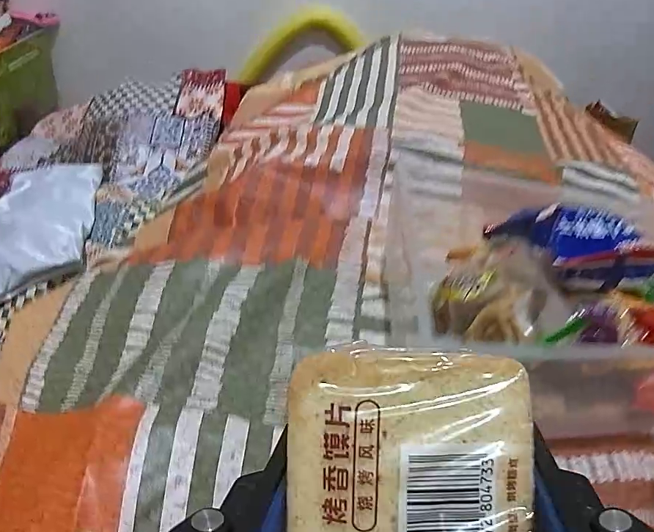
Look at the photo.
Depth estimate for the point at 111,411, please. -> 201 mm
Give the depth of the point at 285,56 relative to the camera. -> 1459 mm
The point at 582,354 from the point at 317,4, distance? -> 1525 mm
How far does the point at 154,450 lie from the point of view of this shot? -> 189 mm
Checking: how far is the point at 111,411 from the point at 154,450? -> 33 mm
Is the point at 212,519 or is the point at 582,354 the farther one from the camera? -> the point at 582,354
